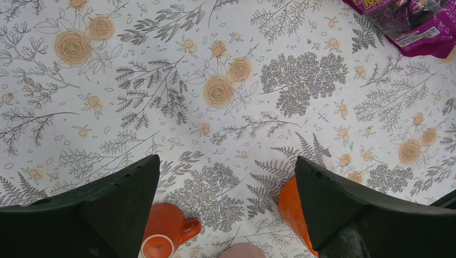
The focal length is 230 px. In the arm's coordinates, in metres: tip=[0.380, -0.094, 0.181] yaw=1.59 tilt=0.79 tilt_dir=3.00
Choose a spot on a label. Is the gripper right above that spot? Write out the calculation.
Label: pixel (433, 31)
Where the gripper would land: (207, 133)
Gap right in the picture: about 0.278 m
Gap up in the picture: about 0.131 m
Picture right, in the arm's axes = (cos(yaw), sin(yaw)) = (cos(1.59), sin(1.59)) = (-0.019, 1.000)
Picture up, in the arm's axes = (-sin(yaw), cos(yaw)) = (-1.000, -0.019)
Move = gap right * picture right + gap up * picture up = 0.278 * (-0.019, 1.000) + 0.131 * (-1.000, -0.019) = (-0.136, 0.276) m
Goal = tip + move = (0.380, -0.094) + (-0.136, 0.276) = (0.244, 0.182) m
Length of the move = sqrt((-0.136)^2 + 0.276^2) = 0.308 m
Lined up (within 0.02 m)? 0.308 >= 0.02, so no
